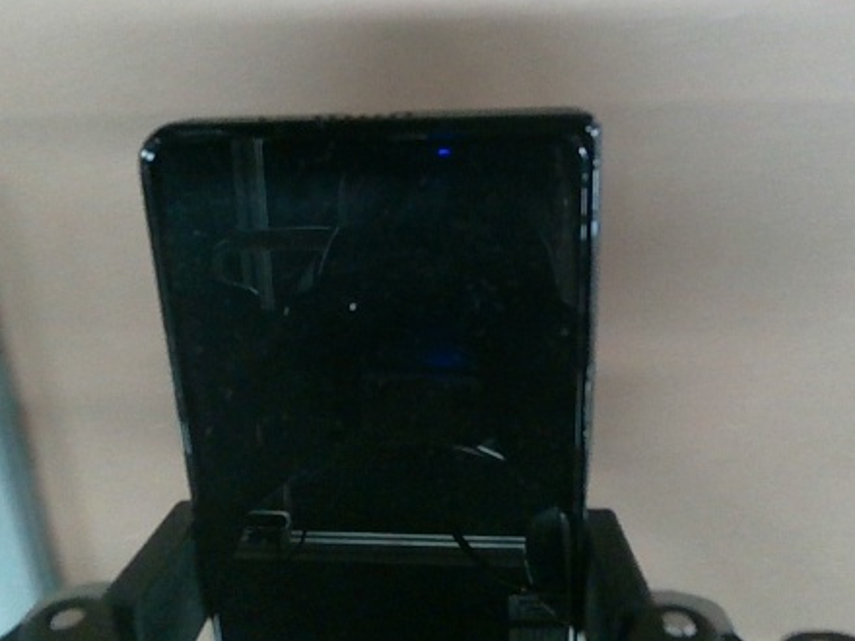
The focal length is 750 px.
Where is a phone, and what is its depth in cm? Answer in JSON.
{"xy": [376, 282], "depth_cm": 11.7}
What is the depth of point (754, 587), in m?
0.22
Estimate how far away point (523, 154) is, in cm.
11.0
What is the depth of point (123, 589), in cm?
12.0
